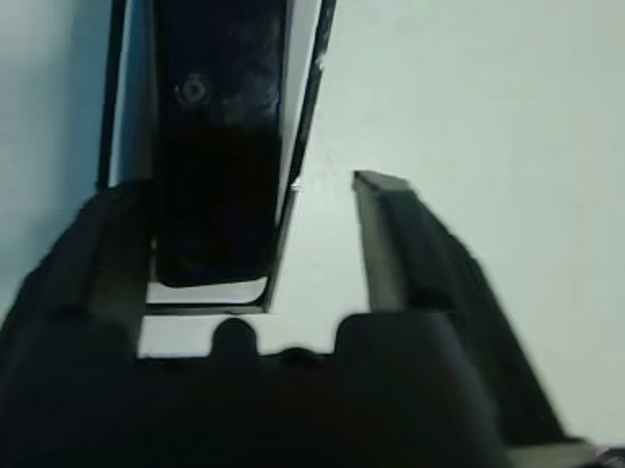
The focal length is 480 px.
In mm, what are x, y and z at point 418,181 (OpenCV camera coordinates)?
(36, -18, 174)

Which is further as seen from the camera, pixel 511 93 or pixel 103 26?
pixel 511 93

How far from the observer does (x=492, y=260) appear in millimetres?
208

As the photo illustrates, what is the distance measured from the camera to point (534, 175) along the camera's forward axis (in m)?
0.200

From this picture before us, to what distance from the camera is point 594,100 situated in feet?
0.654

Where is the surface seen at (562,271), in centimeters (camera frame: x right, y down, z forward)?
(11.0, 1.6, 23.3)

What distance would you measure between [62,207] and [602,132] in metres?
0.204

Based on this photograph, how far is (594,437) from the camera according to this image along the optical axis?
314mm

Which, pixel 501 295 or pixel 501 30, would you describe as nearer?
pixel 501 30

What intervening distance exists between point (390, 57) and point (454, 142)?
0.041 m

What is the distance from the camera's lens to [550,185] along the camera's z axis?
0.207 meters

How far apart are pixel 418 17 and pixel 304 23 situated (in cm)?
5.5

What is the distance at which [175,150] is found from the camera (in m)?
0.103

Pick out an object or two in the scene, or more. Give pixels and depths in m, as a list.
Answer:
- black bar (217, 36): 0.095 m

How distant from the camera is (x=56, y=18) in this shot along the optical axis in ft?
0.340

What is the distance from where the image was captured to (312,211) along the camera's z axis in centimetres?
15.7

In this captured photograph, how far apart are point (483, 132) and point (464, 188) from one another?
2.1 cm

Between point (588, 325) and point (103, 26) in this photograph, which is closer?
point (103, 26)
